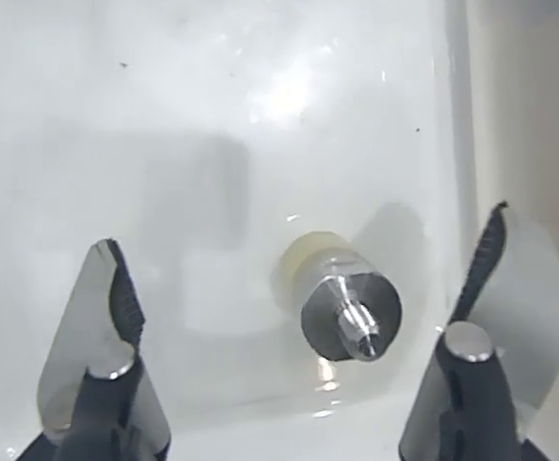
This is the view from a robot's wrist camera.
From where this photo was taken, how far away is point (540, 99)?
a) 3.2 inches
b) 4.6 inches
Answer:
b
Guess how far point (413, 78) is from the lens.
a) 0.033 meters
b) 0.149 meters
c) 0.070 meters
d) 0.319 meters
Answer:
b
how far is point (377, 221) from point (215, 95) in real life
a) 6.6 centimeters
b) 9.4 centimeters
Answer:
a
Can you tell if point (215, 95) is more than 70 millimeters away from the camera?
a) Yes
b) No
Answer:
a
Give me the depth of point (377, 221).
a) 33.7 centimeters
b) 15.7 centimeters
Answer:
b
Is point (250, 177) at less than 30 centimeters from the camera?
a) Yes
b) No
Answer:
a
